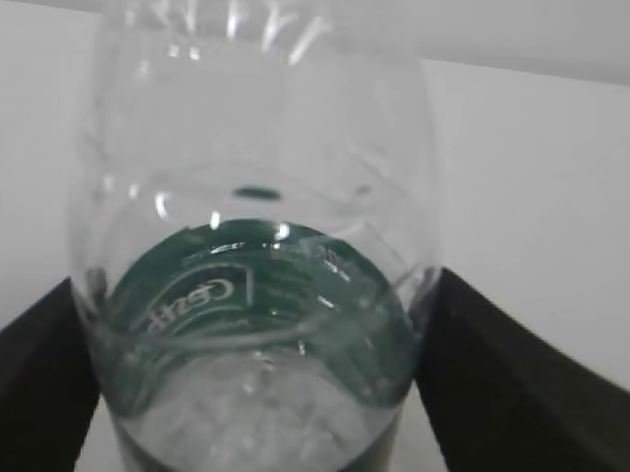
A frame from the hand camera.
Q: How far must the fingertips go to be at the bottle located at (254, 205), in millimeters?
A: 151
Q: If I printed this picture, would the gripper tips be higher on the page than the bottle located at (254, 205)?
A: no
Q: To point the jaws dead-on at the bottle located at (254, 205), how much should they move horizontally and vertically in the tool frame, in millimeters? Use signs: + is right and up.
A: [1, -56]
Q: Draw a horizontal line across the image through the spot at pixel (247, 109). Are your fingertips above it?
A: no
